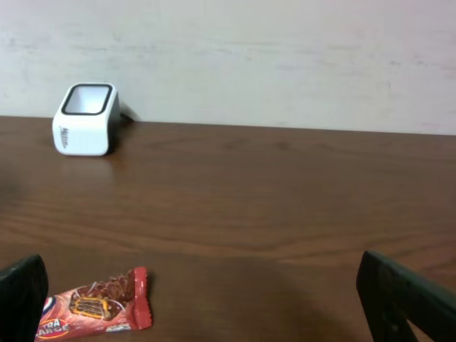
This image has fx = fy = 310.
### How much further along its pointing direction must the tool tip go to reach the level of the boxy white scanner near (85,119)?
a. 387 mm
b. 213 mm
a. 387 mm

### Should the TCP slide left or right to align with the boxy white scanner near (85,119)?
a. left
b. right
a. left

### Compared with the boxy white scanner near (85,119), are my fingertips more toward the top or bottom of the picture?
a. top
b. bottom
b. bottom

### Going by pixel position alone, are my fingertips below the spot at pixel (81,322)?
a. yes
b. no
b. no

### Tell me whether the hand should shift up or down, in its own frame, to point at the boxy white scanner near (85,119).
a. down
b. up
a. down

